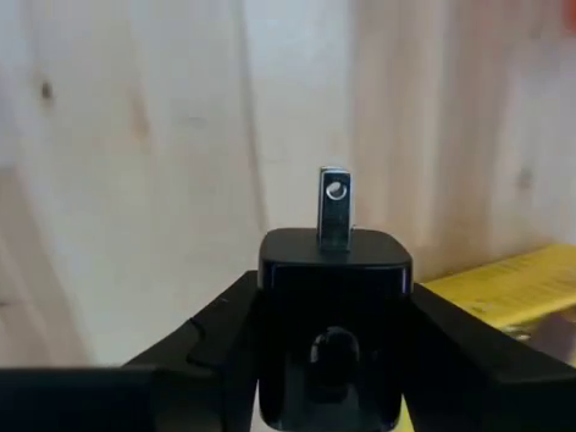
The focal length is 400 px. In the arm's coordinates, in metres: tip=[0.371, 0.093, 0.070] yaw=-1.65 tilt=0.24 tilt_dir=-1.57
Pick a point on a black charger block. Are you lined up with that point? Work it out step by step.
Black charger block: at (334, 317)
Where the gripper would land: (326, 289)
Error right in the image ≈ -0.007 m (measured in the arm's xy plane; from this camera angle, the point appears right of the landing spot)
Error up in the image ≈ 0.008 m (measured in the arm's xy plane; from this camera angle, the point appears below the landing spot)
Image right, in the arm's axes = (cos(yaw), sin(yaw)) = (cos(-1.65), sin(-1.65)) = (-0.079, -0.997)
Image up, in the arm's axes = (-sin(yaw), cos(yaw)) = (0.997, -0.079)
Move = error right × image right + error up × image up = -0.007 × (-0.079, -0.997) + 0.008 × (0.997, -0.079) = (0.009, 0.006) m
Target = tip + move = (0.371, 0.093) + (0.009, 0.006) = (0.380, 0.099) m
Length of the move = √(0.009² + 0.006²) = 0.011 m
Lined up (within 0.02 m)? 0.011 < 0.02, so yes
